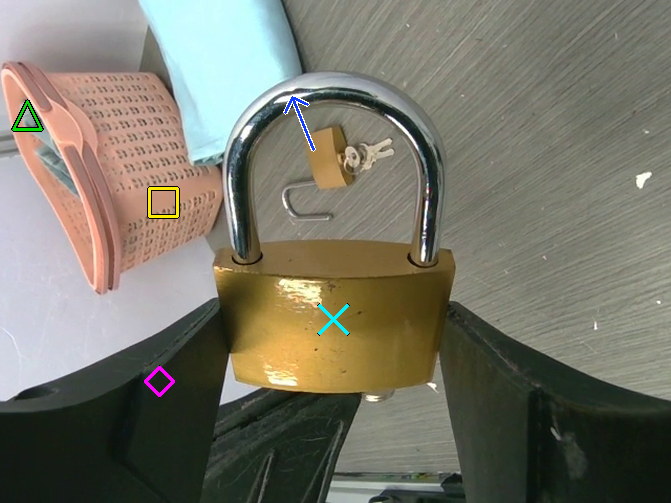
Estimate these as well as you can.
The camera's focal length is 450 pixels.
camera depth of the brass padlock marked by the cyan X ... 0.128 m.
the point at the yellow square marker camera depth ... 0.563 m.
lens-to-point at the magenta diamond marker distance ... 0.089 m.
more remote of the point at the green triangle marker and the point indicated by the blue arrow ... The point at the green triangle marker.
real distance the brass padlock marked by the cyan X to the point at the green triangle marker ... 0.658 m.
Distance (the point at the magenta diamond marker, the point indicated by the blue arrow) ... 0.066 m.
